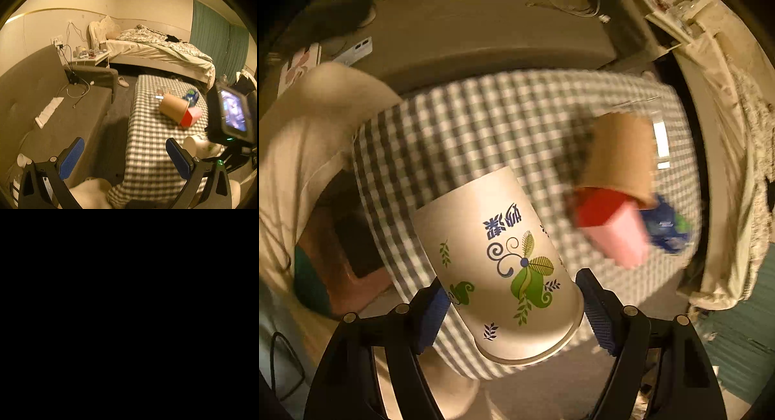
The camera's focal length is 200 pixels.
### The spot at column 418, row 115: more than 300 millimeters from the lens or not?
No.

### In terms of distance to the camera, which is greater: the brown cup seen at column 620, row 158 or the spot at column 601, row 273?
spot at column 601, row 273

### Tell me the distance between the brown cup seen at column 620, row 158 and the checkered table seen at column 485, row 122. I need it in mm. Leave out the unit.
123

